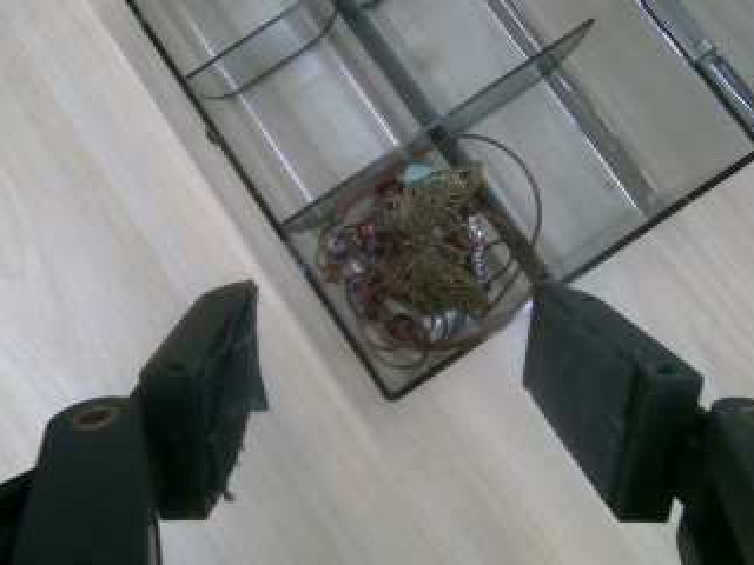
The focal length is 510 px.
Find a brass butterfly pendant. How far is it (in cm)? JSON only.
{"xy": [418, 217], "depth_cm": 16.6}
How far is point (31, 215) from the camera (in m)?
0.194
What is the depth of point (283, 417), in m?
0.183
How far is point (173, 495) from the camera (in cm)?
7.2
